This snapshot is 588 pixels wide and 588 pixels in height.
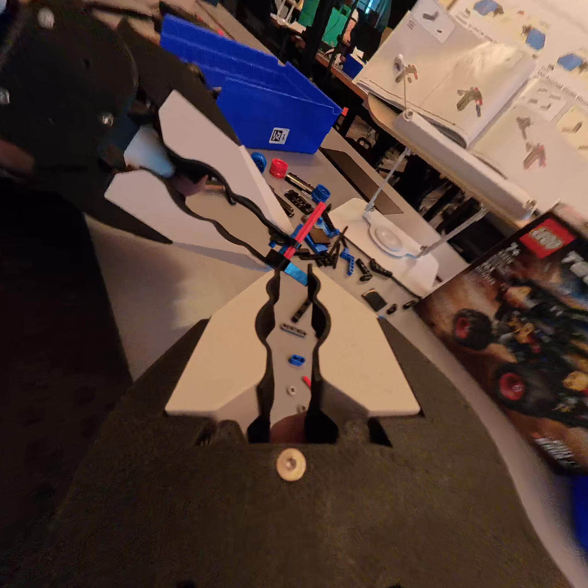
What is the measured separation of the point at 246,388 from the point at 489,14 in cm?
55.5

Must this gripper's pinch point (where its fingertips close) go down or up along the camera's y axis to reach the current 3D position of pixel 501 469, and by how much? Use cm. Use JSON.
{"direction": "down", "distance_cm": 5.2}

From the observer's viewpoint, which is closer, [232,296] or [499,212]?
[232,296]

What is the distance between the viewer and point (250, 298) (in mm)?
105

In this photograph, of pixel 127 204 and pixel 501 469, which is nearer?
pixel 501 469

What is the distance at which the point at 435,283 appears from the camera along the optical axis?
468 millimetres

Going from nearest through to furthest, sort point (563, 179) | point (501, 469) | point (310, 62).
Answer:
point (501, 469), point (563, 179), point (310, 62)

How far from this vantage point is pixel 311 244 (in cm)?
36.9

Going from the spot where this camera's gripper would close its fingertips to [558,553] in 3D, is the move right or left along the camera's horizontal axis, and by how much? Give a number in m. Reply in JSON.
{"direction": "right", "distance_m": 0.262}

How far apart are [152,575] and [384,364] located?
66 millimetres

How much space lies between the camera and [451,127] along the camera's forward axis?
0.306m

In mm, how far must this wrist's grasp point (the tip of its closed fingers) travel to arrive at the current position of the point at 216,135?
85

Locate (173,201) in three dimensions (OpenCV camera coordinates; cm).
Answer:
(-6.7, -5.2, 13.8)

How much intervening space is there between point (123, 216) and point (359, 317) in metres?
0.136

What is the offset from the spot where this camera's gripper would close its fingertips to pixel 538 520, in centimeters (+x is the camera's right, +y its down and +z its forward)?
(25.6, 25.2, 10.6)

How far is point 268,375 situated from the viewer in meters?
0.073

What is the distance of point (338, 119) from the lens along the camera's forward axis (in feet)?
8.459

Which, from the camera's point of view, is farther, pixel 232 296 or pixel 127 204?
pixel 232 296

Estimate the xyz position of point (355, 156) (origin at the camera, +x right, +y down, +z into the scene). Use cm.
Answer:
(17.6, -39.6, 70.9)

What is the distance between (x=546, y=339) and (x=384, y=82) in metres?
0.381

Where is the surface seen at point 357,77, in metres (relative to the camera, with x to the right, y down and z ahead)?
(0.091, -0.308, 0.350)

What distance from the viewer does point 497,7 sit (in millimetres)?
332

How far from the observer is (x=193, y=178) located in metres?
0.167

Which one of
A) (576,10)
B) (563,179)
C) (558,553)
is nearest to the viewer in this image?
(558,553)

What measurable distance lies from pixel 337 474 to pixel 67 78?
0.625 feet

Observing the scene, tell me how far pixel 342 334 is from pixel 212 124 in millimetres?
130

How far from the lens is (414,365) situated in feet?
0.249
